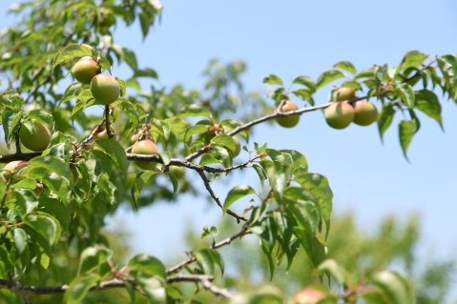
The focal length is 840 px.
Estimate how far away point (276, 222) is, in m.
0.767
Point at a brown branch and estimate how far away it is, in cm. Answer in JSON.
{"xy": [96, 287], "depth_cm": 73.8}
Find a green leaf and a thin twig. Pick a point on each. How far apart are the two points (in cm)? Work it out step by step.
Green leaf: pixel (319, 192), depth ≈ 80.6 cm
Thin twig: pixel (212, 247), depth ≈ 79.8 cm
Offset in the image plane ≈ 11.5 cm
Depth offset = 80.6 − 79.8 = 0.8 cm
Distance = √(offset in the image plane² + depth offset²) = √(11.5² + 0.8²) = 11.5 cm
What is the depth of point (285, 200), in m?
0.766
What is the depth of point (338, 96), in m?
1.123
